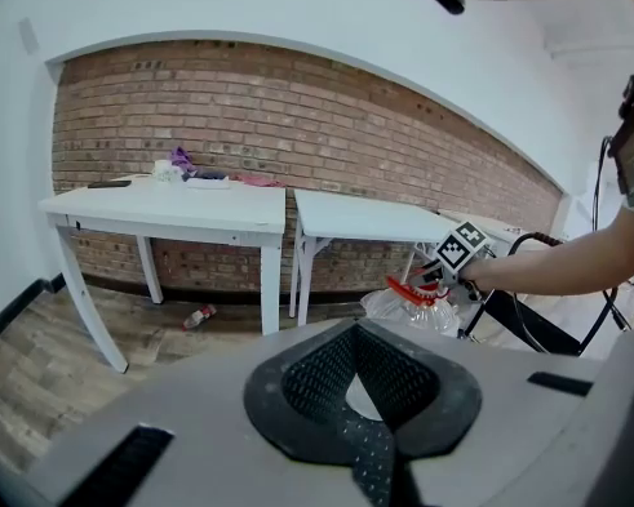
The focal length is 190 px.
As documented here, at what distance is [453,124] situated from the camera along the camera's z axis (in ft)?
2.922

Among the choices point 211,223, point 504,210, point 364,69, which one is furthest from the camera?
point 504,210

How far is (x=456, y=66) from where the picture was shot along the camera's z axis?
0.605 metres

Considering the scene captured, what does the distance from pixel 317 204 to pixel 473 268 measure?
1.812ft

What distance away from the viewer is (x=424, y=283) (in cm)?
39.2

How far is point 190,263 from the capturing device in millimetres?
1052

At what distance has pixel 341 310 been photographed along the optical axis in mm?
1289

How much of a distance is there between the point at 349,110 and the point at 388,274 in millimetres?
1076

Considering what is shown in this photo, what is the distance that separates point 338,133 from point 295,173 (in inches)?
11.99

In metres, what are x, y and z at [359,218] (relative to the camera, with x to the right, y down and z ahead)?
(0.138, -0.114, 0.617)

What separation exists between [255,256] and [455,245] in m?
0.992

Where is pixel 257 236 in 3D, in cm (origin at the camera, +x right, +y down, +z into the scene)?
(-13.9, -3.7, 45.5)

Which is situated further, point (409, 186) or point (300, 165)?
point (409, 186)

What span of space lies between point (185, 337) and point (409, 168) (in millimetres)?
1561

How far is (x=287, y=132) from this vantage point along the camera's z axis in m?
0.828

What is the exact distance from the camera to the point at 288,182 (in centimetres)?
94.2

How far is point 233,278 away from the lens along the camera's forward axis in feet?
3.724

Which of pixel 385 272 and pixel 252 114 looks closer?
pixel 252 114

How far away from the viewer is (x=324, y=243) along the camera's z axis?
0.700m

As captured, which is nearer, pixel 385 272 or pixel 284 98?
pixel 284 98

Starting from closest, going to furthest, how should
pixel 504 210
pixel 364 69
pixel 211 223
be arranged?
pixel 211 223
pixel 364 69
pixel 504 210

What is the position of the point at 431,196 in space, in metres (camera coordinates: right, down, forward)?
(0.754, -0.366, 1.102)

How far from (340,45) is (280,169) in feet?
2.107
